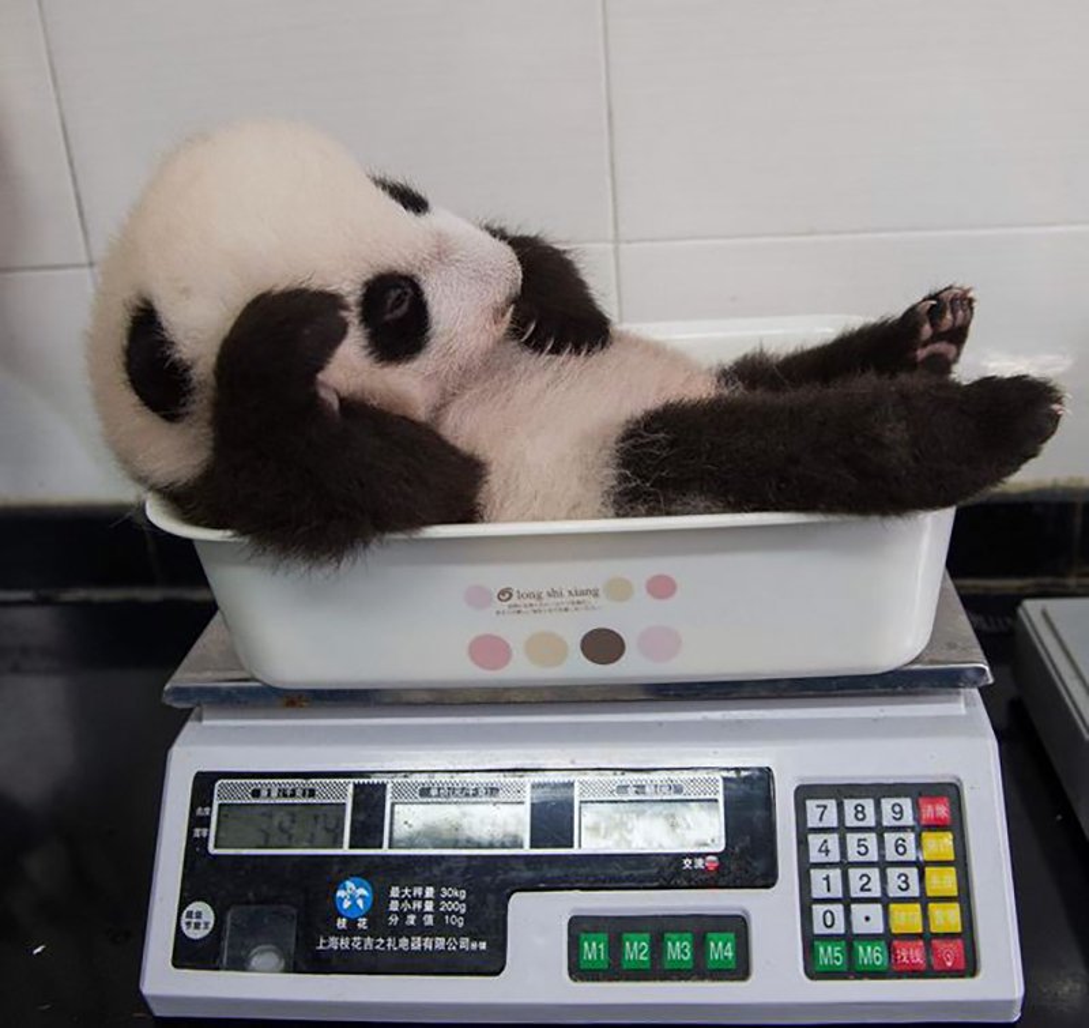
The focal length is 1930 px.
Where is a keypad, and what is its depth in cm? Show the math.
Location: (884, 881)
Edges: (860, 784), (907, 976)
Apparent size = √((907 - 860)² + (976 - 784)²) = 198 px
True size ≈ 7.8 cm
Distance = focal length × true size / apparent size = 1930 × 7.8 / 198 = 76.0 cm
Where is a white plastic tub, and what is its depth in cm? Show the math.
Location: (594, 590)
Edges: (229, 617), (942, 563)
Apparent size = √((942 - 229)² + (617 - 563)²) = 715 px
True size ≈ 28.2 cm
Distance = focal length × true size / apparent size = 1930 × 28.2 / 715 = 76.1 cm
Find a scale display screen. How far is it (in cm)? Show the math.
Location: (458, 863)
Edges: (180, 888), (772, 839)
Apparent size = √((772 - 180)² + (888 - 839)²) = 594 px
True size ≈ 24.0 cm
Distance = focal length × true size / apparent size = 1930 × 24.0 / 594 = 78.0 cm
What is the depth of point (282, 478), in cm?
74.5
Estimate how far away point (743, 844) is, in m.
0.773
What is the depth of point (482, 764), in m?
0.794
